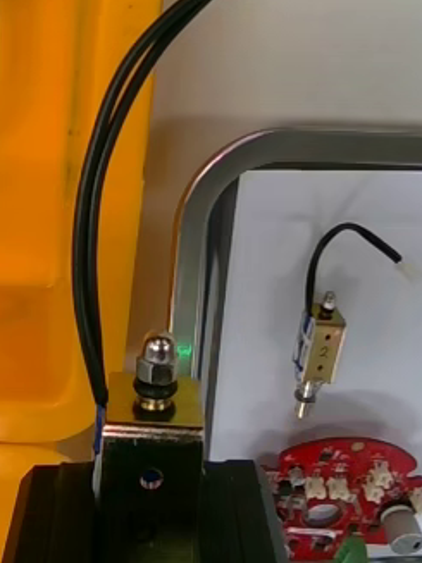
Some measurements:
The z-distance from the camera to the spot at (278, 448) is 335mm.
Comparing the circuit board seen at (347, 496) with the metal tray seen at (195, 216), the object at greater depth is the circuit board.
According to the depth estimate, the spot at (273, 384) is 316mm from the camera.
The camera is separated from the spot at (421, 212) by 286mm.
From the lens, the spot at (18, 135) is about 241mm away.
